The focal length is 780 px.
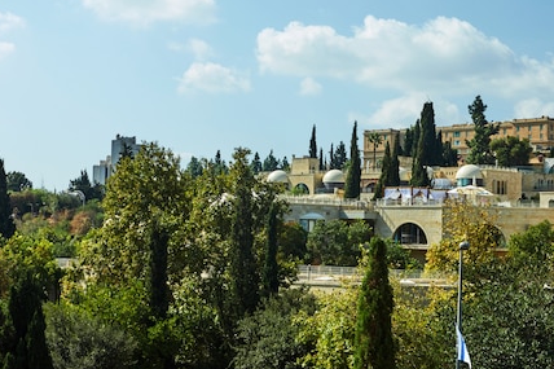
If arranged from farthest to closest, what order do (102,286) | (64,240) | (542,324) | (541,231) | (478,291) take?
(64,240) → (541,231) → (102,286) → (478,291) → (542,324)

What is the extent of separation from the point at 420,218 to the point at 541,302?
3442cm

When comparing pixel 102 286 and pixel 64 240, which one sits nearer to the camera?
pixel 102 286

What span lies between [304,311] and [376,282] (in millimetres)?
6193

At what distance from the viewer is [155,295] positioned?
2589 centimetres

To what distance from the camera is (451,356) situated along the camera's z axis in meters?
18.5

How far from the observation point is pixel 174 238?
29.5 metres

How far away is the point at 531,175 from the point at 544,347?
65350mm

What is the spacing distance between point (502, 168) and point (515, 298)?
61297 mm

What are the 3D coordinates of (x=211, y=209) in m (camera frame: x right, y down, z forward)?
(-2.51, 0.95, 29.97)

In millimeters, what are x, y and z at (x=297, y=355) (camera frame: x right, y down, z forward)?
(550, 4688, 21406)

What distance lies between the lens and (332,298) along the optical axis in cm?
2106

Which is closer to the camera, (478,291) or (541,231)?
(478,291)

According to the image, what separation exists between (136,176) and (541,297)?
1724cm

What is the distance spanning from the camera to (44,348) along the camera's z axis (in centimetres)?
1919

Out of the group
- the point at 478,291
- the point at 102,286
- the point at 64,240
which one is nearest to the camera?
the point at 478,291

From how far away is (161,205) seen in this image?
103ft

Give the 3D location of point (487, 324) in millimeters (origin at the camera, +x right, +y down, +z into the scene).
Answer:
(4978, 3309, 18464)

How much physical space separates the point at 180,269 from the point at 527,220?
29027mm

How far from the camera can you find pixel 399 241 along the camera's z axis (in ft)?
177

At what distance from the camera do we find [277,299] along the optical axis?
23762mm

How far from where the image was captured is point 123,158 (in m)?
31.4

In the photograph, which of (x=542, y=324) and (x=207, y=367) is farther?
(x=207, y=367)
